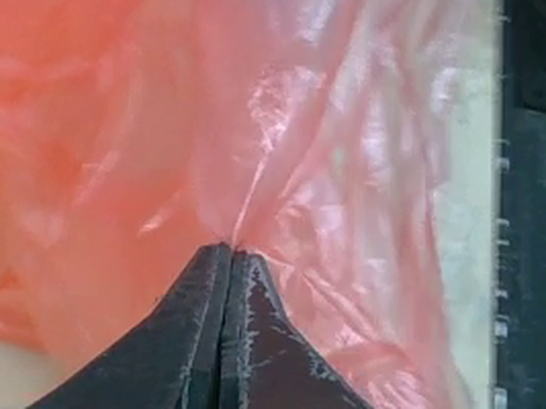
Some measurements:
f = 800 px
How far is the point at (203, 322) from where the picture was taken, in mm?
107
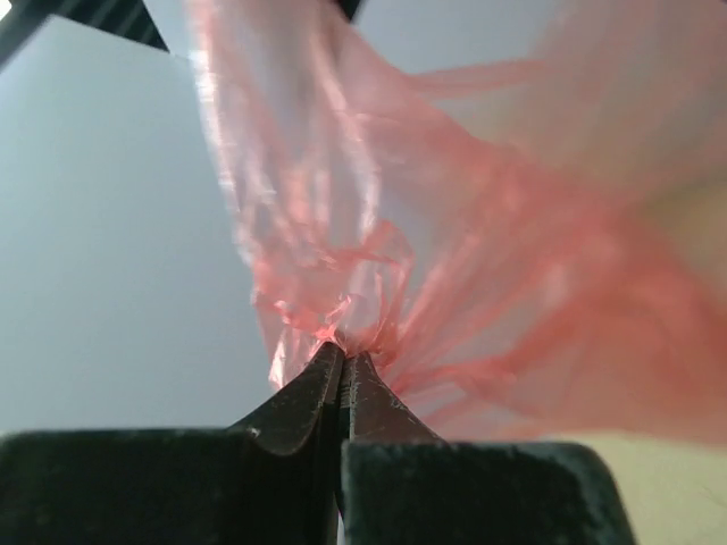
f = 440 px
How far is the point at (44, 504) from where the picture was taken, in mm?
30
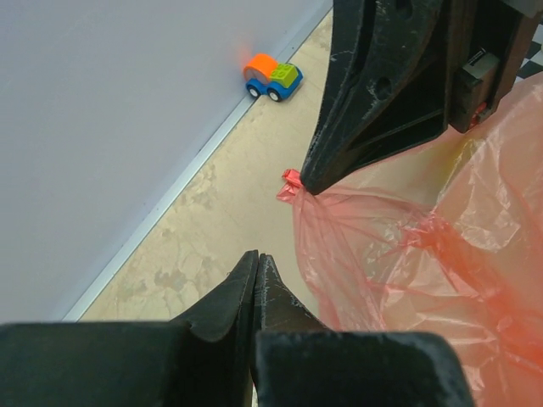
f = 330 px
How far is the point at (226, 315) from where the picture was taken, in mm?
80
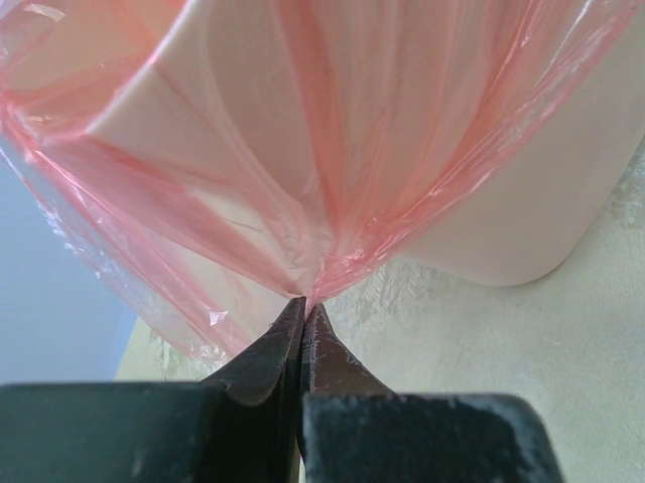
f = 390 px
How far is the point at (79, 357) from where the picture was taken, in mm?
574
